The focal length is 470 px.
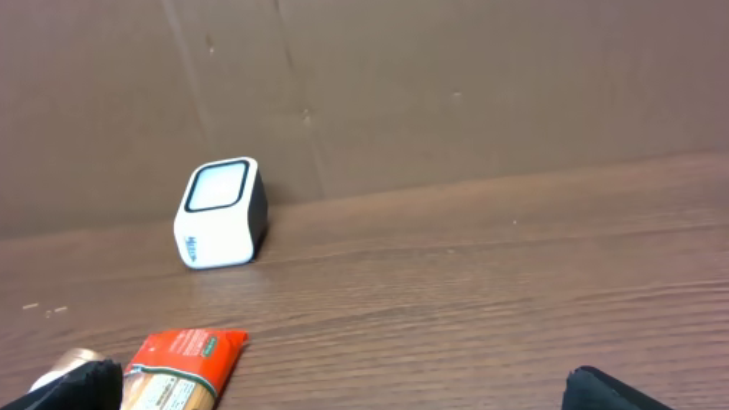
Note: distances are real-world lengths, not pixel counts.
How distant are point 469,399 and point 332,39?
44.1cm

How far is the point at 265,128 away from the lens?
0.64m

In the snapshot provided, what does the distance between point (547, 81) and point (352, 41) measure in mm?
239

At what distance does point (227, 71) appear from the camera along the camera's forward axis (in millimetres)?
610

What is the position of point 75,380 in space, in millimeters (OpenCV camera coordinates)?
(-51, 31, 78)

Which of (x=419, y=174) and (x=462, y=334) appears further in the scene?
(x=419, y=174)

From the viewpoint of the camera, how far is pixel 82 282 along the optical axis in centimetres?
56.4

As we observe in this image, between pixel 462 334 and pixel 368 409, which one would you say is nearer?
pixel 368 409

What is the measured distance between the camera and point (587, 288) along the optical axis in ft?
1.29

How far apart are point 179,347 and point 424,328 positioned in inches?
7.75

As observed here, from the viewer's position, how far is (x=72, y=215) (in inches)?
29.38

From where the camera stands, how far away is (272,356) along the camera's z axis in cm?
38.2

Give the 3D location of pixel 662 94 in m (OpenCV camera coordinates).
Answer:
(0.348, -0.129, 0.562)

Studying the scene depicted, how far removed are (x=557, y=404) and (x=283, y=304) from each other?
0.826 feet

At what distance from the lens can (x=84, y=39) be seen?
613mm

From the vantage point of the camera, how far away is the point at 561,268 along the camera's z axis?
42.6cm

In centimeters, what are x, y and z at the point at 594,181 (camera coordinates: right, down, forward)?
(27.1, -2.7, 56.4)

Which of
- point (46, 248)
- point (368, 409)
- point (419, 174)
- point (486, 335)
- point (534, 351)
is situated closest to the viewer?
point (368, 409)

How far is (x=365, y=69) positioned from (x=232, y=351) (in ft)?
1.24

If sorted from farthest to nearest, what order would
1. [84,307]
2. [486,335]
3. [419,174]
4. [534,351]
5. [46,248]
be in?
[46,248] > [419,174] > [84,307] > [486,335] > [534,351]

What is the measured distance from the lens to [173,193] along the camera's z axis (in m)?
0.70

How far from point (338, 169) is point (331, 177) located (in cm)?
1.7

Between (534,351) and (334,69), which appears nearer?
(534,351)
